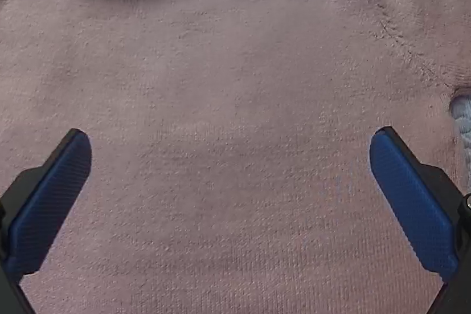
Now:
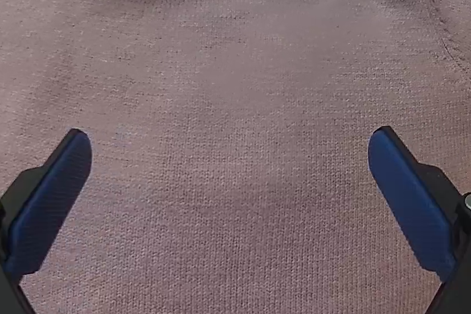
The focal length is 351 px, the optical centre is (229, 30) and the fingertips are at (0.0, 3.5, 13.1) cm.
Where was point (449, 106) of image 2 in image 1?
[388, 75]
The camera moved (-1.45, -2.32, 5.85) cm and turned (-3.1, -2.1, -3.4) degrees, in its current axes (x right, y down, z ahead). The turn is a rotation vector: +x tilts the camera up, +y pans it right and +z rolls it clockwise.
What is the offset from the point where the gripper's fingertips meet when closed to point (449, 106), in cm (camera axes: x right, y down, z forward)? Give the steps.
Match in image 1: (388, 75)
Lens distortion: too large to triangulate
Depth ≈ 21.1 cm
Right of the camera ≈ 15.7 cm
Down from the camera ≈ 5.5 cm
From the fingertips = (right, down, depth) - fingertips = (15.7, 5.5, 21.1) - (0.0, 3.5, 13.1) = (15.7, 2.0, 8.0) cm
Would closing now pinch that exact spot? no
